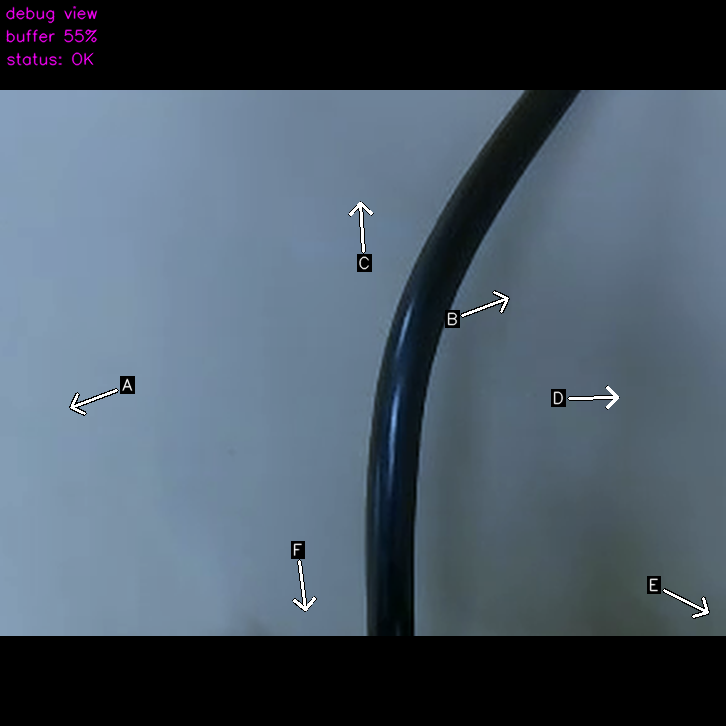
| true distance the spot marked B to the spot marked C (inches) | 1 |
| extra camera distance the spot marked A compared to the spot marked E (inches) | 1 |
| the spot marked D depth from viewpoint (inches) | 6 |
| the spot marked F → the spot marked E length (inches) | 3 |
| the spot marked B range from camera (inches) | 6 |
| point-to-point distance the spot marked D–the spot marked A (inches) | 4 |
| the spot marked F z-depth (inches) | 6 |
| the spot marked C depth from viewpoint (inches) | 6 |
